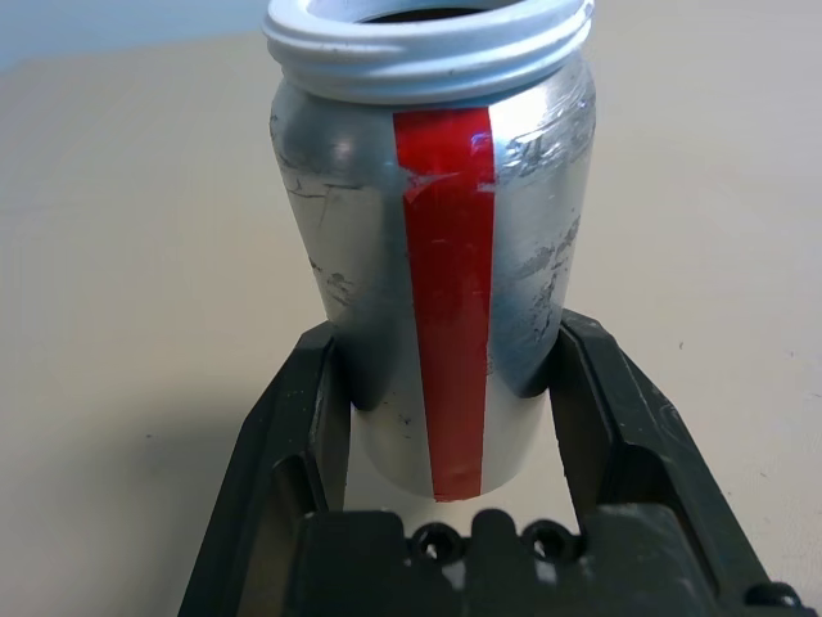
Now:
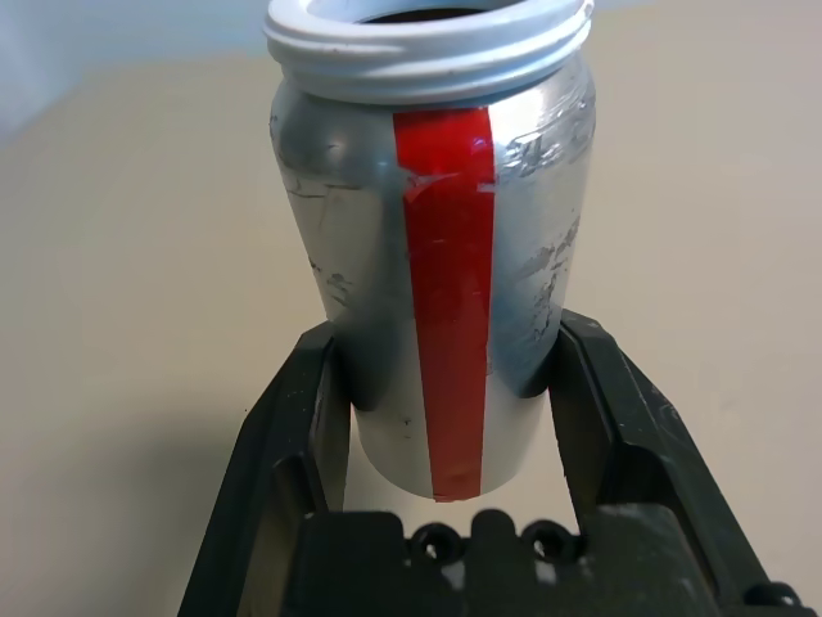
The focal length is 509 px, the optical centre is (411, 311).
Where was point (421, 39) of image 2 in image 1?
moved
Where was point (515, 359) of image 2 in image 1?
on the gripper
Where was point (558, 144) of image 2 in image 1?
on the gripper
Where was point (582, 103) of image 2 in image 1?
on the gripper
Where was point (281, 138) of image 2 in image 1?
on the gripper
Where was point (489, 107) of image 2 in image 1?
moved
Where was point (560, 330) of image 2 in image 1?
on the gripper
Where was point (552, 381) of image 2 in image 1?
on the gripper
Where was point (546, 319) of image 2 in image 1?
on the gripper
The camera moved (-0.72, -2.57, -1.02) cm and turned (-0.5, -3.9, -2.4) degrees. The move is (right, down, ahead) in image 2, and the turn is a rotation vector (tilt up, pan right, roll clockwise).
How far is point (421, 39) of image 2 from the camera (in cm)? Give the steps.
Match in image 1: it moved, so can't triangulate
Depth ≈ 6.0 cm
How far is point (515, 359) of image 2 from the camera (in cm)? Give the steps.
Match in image 1: it moves with the camera, so can't triangulate
Depth ≈ 9.7 cm
